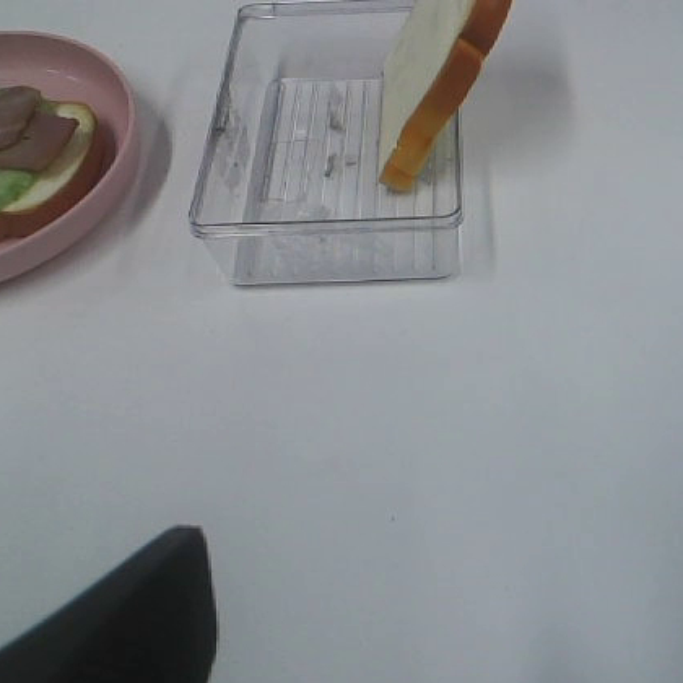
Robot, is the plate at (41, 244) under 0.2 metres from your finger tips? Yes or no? No
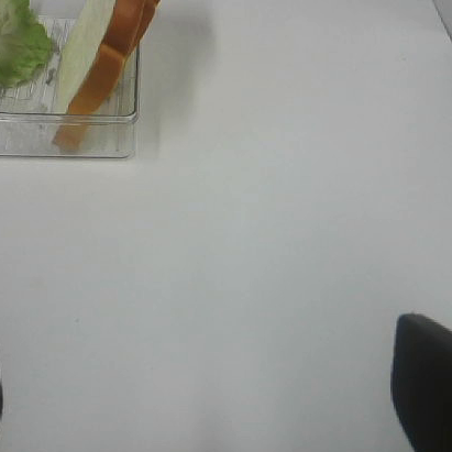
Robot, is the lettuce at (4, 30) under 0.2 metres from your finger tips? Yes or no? No
